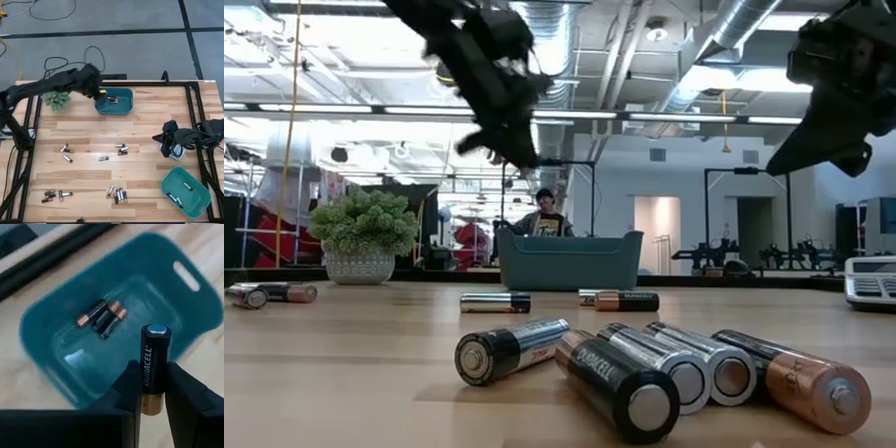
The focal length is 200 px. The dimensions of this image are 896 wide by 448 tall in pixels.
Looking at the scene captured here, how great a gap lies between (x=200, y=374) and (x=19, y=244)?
303 millimetres

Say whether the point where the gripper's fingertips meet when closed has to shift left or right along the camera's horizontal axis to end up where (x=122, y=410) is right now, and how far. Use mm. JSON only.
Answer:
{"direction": "left", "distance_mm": 20}

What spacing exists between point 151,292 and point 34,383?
0.646 feet

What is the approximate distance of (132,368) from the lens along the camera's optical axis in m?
0.094

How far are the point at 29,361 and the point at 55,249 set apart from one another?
0.145 m

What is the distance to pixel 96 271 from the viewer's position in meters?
0.223

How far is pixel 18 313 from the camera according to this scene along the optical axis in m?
0.262

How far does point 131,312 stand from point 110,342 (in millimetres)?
52

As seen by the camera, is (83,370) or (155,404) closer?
(155,404)

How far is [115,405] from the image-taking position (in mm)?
62

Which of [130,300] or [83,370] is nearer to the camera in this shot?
[83,370]

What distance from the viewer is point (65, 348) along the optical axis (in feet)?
0.846

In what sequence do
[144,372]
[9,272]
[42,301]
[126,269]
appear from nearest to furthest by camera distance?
[144,372], [42,301], [9,272], [126,269]

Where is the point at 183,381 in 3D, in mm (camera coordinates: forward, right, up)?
(76, 28, -18)

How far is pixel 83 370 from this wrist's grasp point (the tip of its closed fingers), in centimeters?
16.2

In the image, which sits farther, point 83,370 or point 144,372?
point 83,370

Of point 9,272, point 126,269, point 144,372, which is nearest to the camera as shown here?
point 144,372

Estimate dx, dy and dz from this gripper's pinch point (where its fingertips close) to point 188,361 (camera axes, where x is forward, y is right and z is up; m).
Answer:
(0.179, 0.091, -0.018)

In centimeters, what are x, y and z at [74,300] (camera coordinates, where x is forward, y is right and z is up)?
(24.2, -4.3, 4.1)

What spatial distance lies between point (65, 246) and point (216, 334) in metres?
0.256

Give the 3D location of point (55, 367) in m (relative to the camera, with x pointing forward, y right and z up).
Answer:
(0.228, -0.061, -0.034)

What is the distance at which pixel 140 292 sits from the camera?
0.949 feet

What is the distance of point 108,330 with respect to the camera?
0.266 metres

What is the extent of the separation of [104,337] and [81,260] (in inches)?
4.51

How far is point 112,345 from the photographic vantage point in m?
0.270

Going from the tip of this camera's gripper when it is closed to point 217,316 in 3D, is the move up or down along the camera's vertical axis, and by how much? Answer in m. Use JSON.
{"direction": "up", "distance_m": 0.045}

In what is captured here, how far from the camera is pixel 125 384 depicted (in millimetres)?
77
